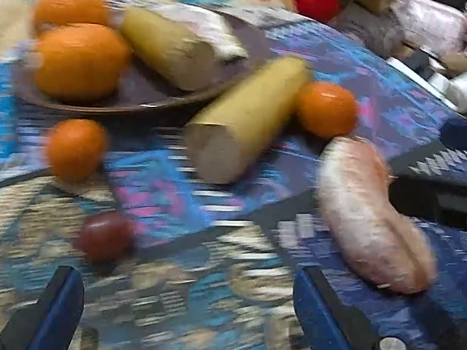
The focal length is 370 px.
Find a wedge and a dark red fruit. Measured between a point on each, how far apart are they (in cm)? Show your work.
Wedge: at (371, 221), depth: about 13.3 cm
Dark red fruit: at (105, 236), depth: about 14.3 cm
Difference across the image: about 10.6 cm
Depth difference = 14.3 - 13.3 = 1.0 cm
Total distance = sqrt(difference across the image^2 + depth difference^2) = sqrt(10.6^2 + 1.0^2) = 10.6 cm
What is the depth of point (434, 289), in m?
0.135
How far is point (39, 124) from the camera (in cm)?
22.6
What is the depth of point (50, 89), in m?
0.206
